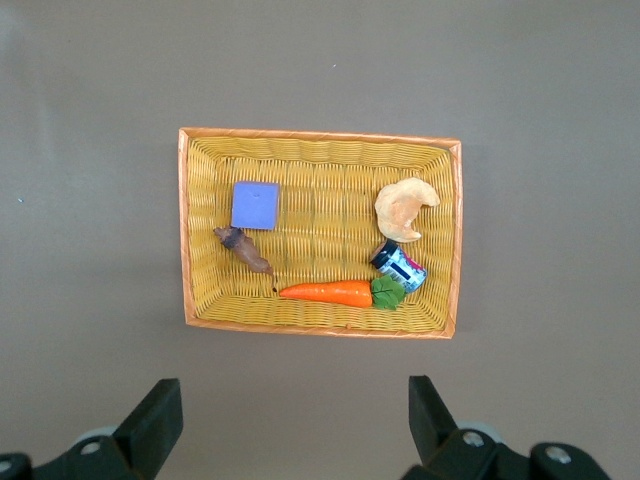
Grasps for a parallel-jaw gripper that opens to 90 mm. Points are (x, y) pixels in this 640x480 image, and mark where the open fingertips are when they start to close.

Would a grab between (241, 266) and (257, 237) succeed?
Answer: Yes

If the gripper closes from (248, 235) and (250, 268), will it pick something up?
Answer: No

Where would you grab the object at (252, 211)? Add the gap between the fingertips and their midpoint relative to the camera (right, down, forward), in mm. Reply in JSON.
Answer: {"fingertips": [[227, 212], [287, 218]], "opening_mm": 88, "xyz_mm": [-95, -38, 570]}

